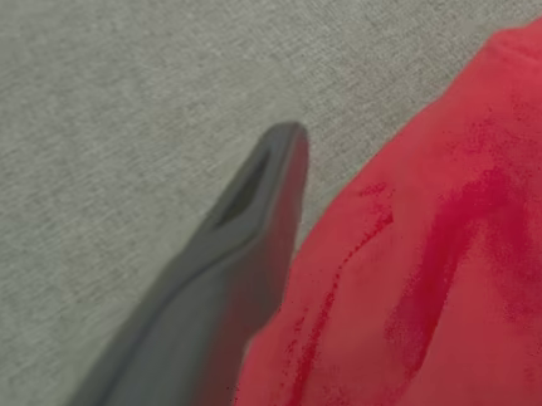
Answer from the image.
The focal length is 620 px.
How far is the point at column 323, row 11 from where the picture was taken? 20.4 cm.
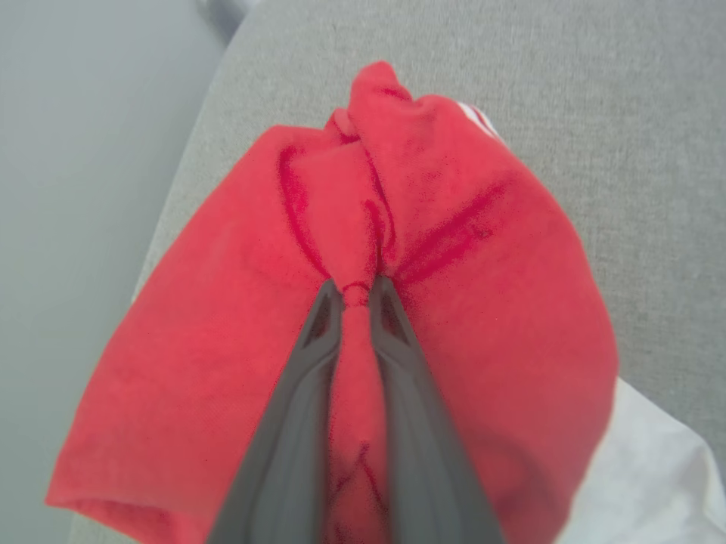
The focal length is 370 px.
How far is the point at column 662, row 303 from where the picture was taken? 13.9 cm.
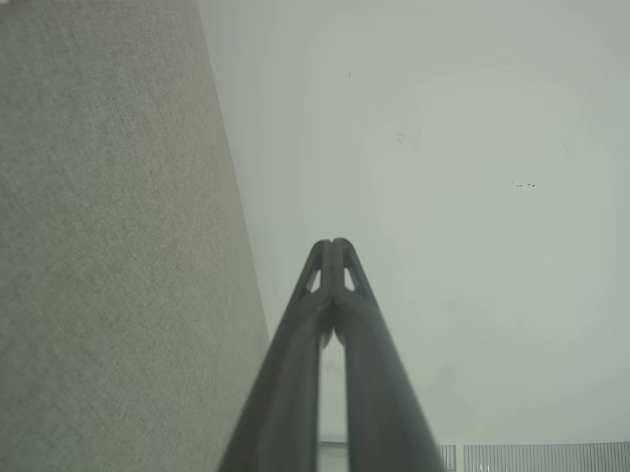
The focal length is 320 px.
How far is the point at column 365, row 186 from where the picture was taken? 61.2 cm.
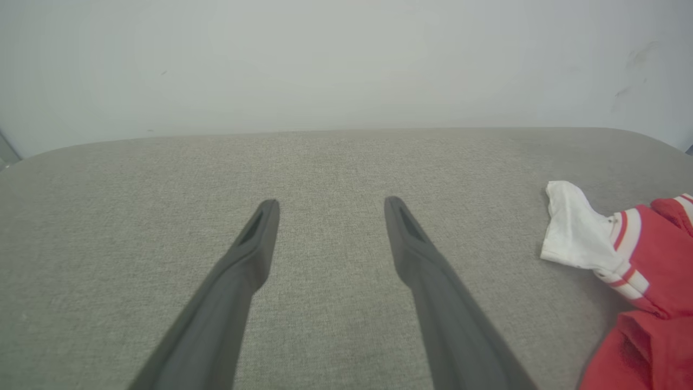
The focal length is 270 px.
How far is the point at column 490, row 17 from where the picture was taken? 47.8 cm.
